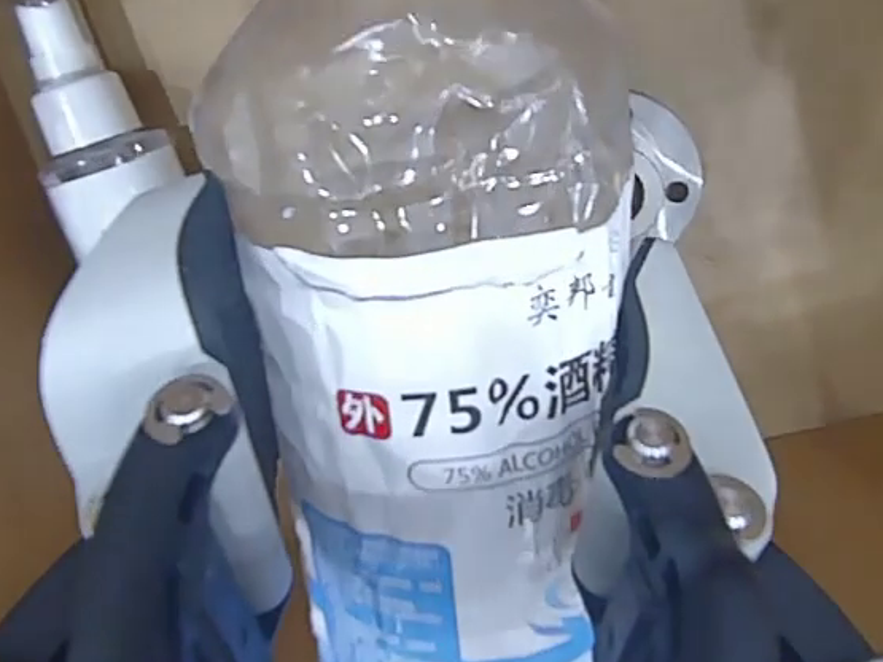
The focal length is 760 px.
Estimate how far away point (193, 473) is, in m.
0.083
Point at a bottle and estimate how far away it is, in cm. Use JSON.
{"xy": [417, 140], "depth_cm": 9.1}
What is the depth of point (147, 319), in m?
0.094
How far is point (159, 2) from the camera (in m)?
0.231
